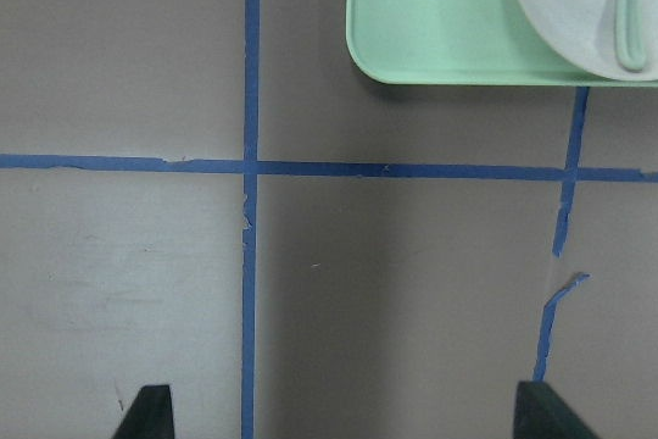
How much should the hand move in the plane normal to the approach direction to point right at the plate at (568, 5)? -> 16.6 cm right, 16.2 cm up
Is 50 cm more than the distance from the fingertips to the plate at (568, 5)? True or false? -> true
